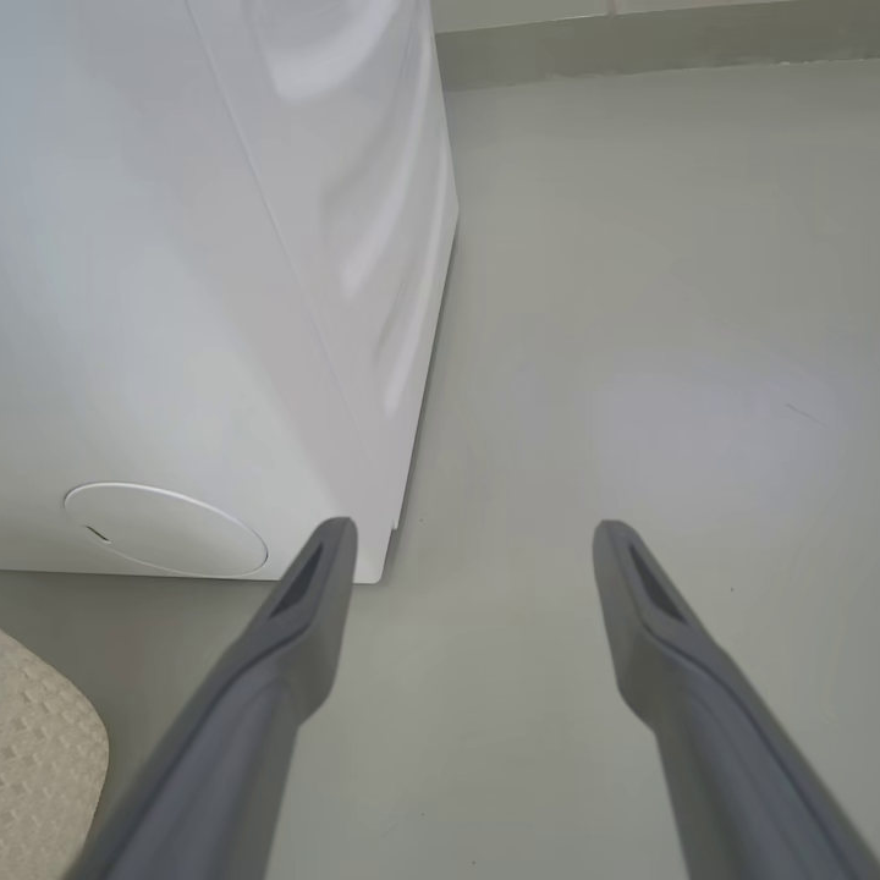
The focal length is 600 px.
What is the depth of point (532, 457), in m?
0.418
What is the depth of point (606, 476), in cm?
39.9
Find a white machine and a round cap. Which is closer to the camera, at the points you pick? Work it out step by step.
White machine: at (43, 304), depth: about 19.2 cm
Round cap: at (166, 529), depth: about 31.8 cm
Depths: 19.2 < 31.8
Closer: white machine
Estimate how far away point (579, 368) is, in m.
0.465
